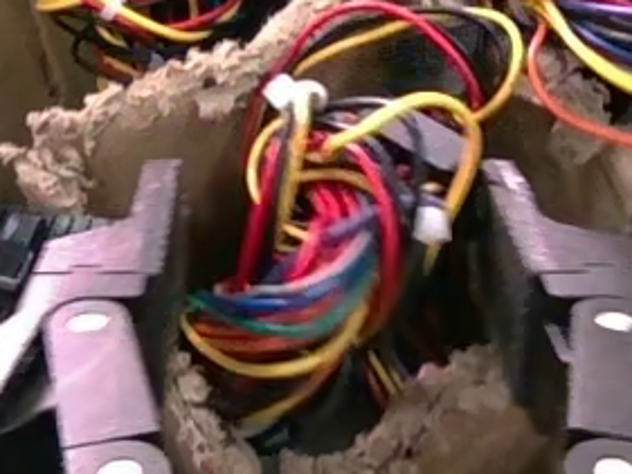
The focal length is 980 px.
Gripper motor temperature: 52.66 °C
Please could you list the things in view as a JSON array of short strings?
["bundle of coloured wires", "small white connectors or ties", "torn brown cardboard-like material", "grey gripper fingers", "more wires in the upper corners"]
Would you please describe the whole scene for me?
A bundle of multicoloured wires sits in a brown compartment with ragged, torn edges. Grey gripper fingers reach in from the left and right sides of the view. More wires can be seen in the upper corners.
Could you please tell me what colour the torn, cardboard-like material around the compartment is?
Brownish tan
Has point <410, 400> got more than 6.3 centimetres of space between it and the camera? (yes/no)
yes
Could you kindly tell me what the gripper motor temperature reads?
52.66 °C
